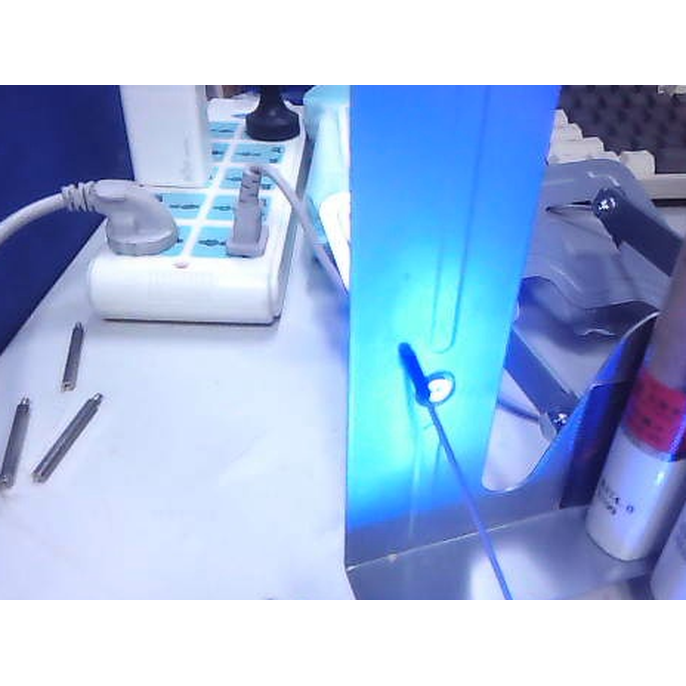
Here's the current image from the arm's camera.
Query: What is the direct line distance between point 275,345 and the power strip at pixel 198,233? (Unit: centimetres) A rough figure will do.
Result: roughly 8 cm
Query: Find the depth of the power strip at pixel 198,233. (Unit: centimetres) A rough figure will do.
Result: roughly 38 cm
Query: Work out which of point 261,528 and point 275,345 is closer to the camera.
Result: point 261,528
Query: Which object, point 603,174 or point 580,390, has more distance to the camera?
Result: point 603,174
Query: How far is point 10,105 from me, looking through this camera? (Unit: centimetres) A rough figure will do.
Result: roughly 34 cm
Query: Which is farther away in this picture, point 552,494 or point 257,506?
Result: point 257,506
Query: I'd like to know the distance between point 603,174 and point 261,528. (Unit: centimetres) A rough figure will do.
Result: roughly 28 cm
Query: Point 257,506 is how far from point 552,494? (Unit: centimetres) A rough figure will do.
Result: roughly 12 cm
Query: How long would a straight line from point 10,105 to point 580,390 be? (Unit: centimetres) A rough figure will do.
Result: roughly 31 cm
